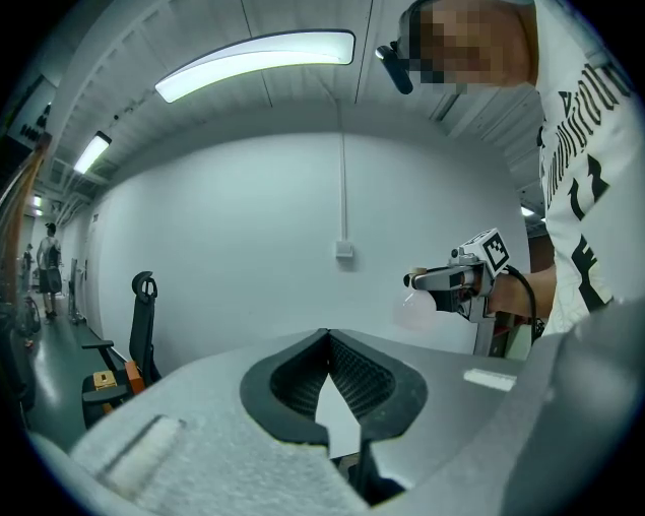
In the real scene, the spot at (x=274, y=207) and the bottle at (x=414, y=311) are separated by 0.87m, point to point.
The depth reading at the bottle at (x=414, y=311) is 0.23m.
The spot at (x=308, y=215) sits 0.86m from the camera.
